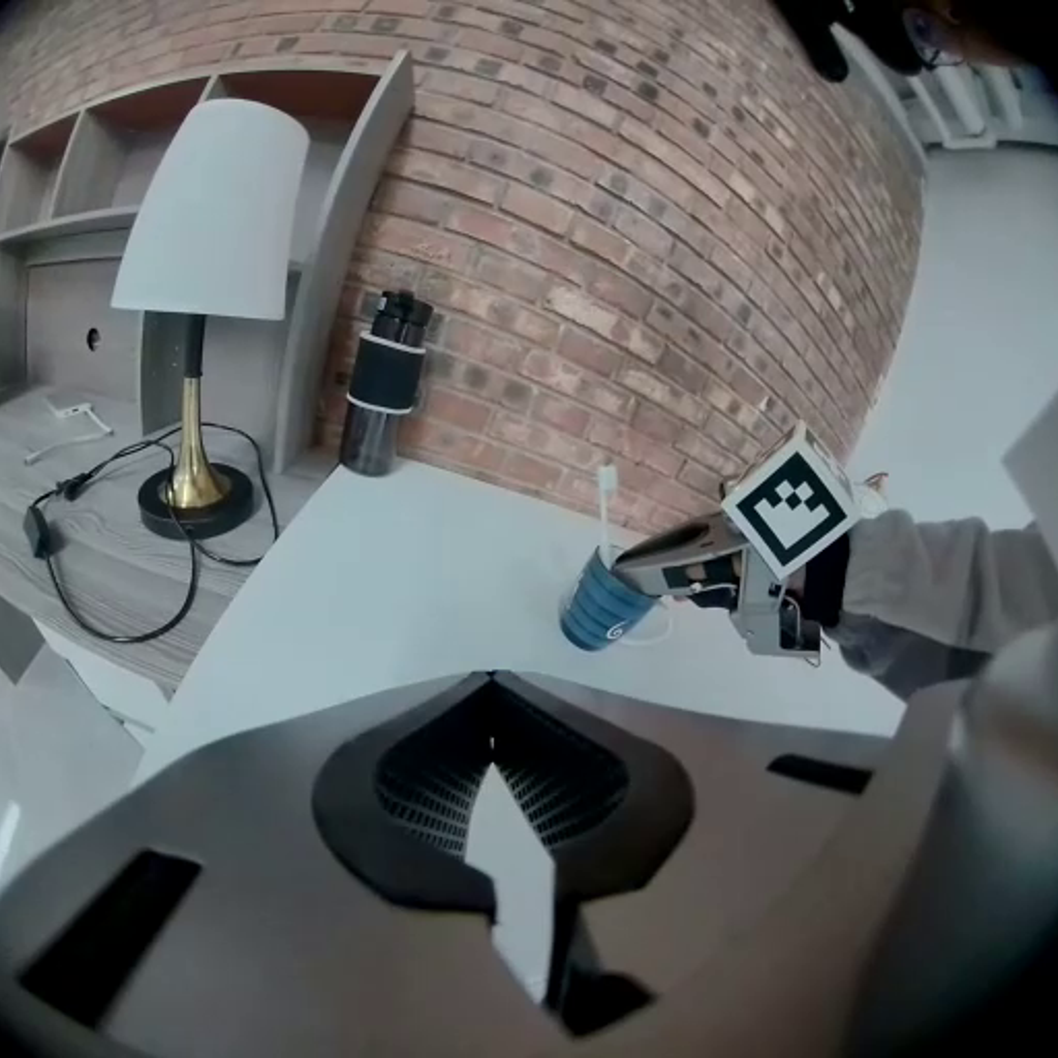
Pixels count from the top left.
Q1. Width across the blue cup located at (604, 608), please. Report lengths in centimeters. Roughly is fine.
A1. My estimate is 6 cm.

